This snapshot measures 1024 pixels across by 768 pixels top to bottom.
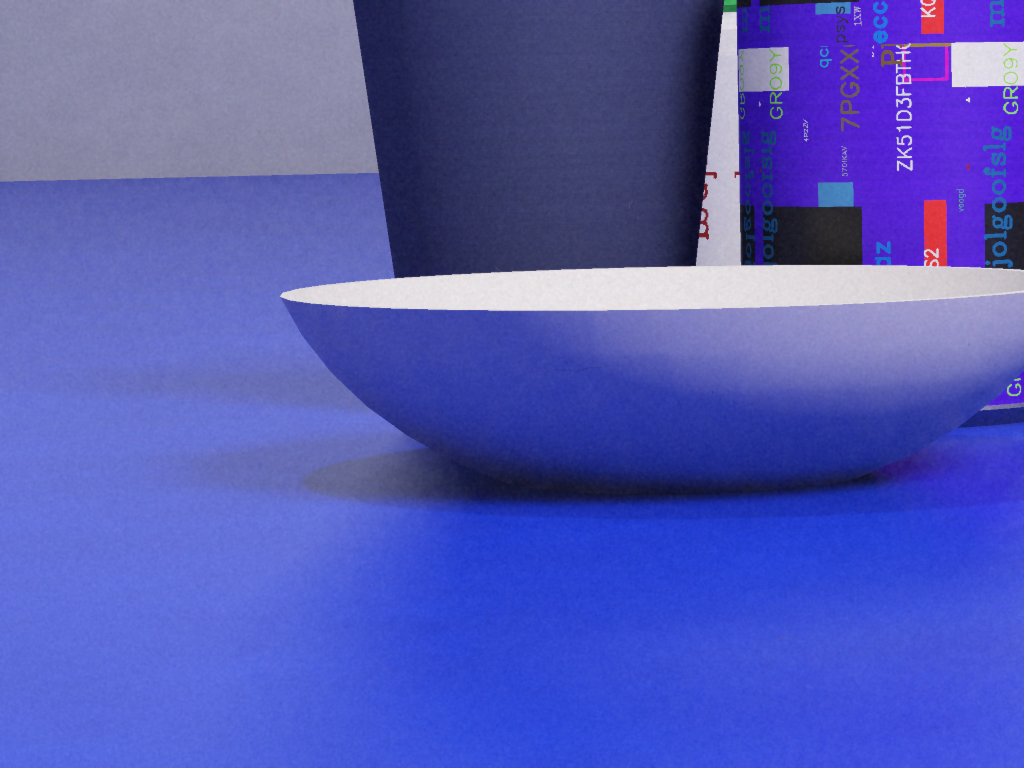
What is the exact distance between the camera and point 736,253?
102.8 cm

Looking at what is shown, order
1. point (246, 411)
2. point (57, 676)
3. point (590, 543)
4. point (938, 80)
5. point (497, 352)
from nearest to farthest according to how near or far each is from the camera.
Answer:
point (57, 676), point (590, 543), point (497, 352), point (938, 80), point (246, 411)

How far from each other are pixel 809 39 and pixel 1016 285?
0.090m

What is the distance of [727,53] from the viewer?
102.4 centimetres

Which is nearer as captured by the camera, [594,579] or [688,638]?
[688,638]

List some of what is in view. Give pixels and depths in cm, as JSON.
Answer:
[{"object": "bowl", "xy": [674, 368], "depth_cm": 64.1}]

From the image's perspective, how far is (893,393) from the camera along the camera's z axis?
2.157ft

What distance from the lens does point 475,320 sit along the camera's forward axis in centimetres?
64.6

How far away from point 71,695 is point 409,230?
1.280 feet

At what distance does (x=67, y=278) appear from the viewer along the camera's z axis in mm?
1596

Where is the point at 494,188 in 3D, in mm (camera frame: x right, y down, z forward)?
(-4, -45, 826)

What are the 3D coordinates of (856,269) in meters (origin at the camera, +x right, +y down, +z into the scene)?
(0.075, -0.025, 0.776)

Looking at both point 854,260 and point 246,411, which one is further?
point 246,411

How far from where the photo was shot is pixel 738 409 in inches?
25.54

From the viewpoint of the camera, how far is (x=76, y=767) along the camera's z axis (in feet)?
1.351

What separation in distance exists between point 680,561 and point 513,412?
0.277 ft

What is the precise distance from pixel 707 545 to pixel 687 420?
5.3 centimetres

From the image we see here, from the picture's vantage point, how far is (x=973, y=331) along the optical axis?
657mm
